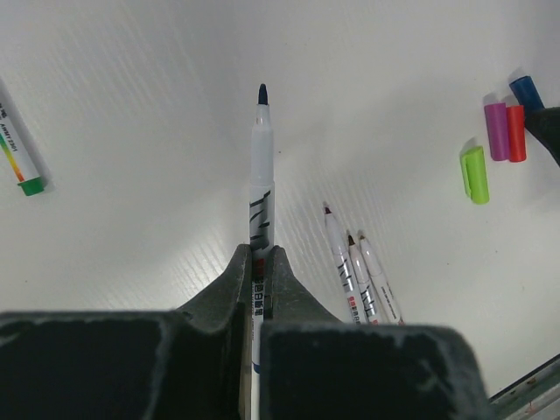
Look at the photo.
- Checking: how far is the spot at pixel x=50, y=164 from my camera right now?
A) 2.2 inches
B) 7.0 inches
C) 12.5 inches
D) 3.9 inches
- B
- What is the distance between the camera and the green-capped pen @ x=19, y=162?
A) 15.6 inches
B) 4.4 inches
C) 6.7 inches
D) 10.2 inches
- C
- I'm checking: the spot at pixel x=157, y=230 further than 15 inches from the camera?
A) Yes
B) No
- B
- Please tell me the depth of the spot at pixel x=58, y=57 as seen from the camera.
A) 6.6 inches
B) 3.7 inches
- A
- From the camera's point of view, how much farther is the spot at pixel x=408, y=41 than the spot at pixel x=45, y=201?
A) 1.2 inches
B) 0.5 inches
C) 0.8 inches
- A
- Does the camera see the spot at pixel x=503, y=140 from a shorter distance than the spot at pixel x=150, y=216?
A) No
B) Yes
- A
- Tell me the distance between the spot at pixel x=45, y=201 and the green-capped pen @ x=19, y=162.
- 0.9 inches.
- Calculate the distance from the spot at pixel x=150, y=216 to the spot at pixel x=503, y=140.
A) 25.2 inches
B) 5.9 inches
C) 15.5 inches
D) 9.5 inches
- D
